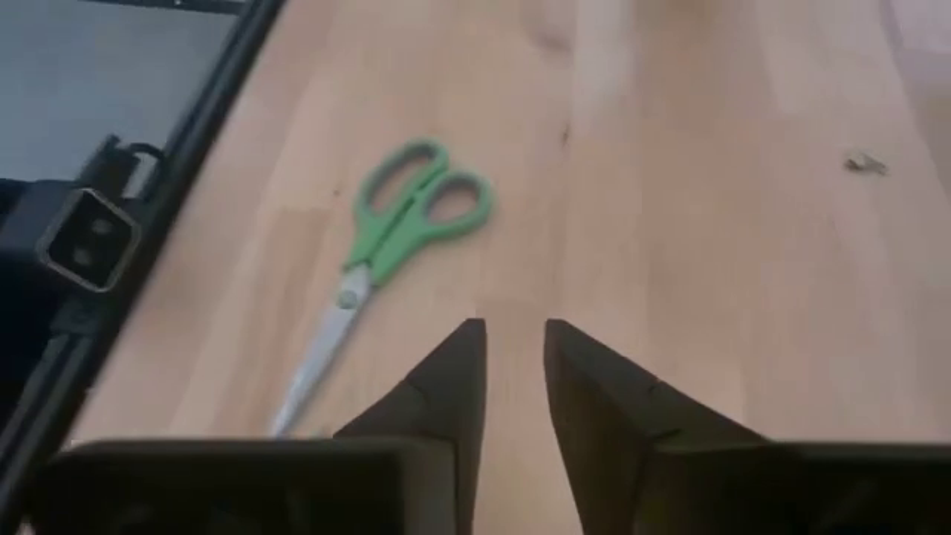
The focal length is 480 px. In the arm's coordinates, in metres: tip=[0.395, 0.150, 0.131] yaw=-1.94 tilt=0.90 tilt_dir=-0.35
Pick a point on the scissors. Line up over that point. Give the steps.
Scissors: pixel (388, 253)
Going straight down, the gripper lands at: (503, 454)
Gap right in the image ~ -0.061 m
Gap up in the image ~ 0.103 m
Image right, in the arm's axes = (cos(yaw), sin(yaw)) = (cos(-1.94), sin(-1.94)) = (-0.361, -0.933)
Image up, in the arm's axes = (-sin(yaw), cos(yaw)) = (0.933, -0.361)
Move = gap right * image right + gap up * image up = -0.061 * (-0.361, -0.933) + 0.103 * (0.933, -0.361) = (0.118, 0.020) m
New position = tip + move = (0.395, 0.150) + (0.118, 0.020) = (0.513, 0.170) m
Length of the move = sqrt(0.118**2 + 0.020**2) = 0.120 m
Lined up before the move (within 0.02 m)? 0.120 >= 0.02, so no
